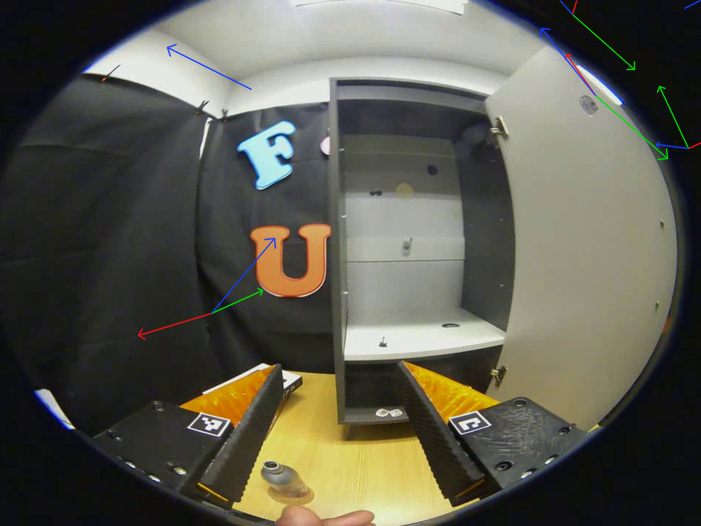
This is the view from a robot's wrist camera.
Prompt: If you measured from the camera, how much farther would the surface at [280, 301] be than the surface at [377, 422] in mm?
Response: 409 mm.

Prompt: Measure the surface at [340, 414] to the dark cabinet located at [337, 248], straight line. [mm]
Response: 357 mm.

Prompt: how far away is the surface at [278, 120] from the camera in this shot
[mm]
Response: 802 mm.

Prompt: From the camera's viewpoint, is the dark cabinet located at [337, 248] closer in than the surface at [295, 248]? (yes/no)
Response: Yes.

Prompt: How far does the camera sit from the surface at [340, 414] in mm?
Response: 363 mm.

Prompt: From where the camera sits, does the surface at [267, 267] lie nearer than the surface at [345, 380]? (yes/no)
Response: No.

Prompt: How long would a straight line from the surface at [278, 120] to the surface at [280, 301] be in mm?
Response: 860 mm.

